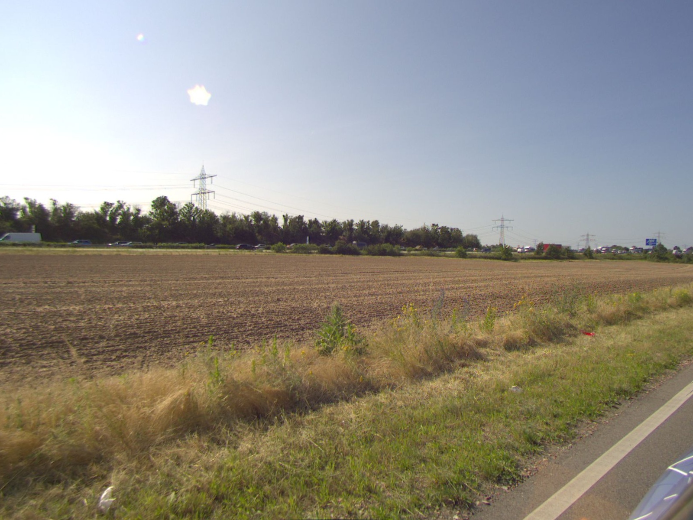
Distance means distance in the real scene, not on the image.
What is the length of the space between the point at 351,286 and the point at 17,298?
42.8ft

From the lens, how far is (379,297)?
16.1m

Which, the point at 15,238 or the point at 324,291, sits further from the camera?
the point at 15,238

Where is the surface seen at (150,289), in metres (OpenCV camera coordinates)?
(-7.99, 1.17, 17.39)

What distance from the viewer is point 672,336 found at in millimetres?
8261

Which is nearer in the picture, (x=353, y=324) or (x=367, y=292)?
(x=353, y=324)

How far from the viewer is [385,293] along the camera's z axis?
58.5 ft

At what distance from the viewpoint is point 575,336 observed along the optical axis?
28.0 ft

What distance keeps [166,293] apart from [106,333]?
25.3 ft

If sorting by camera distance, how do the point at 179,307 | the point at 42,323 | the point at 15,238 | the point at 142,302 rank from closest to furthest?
the point at 42,323 → the point at 179,307 → the point at 142,302 → the point at 15,238

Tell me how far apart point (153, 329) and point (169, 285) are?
11065mm

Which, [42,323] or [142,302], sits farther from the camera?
[142,302]

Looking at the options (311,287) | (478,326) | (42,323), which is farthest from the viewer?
(311,287)

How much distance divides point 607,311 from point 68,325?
12381 mm

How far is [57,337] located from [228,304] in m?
5.50

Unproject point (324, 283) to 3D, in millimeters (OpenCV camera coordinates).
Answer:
(-1134, 1175, 22170)

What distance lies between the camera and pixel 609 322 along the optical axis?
1016 cm

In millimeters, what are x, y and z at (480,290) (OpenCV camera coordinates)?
(6048, 1332, 19535)

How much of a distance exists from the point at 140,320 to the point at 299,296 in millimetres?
6839

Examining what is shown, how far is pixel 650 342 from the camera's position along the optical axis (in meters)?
7.76

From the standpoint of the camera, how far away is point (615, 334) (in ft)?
28.5

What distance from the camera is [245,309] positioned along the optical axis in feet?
40.5

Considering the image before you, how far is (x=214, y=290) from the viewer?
17.3 metres
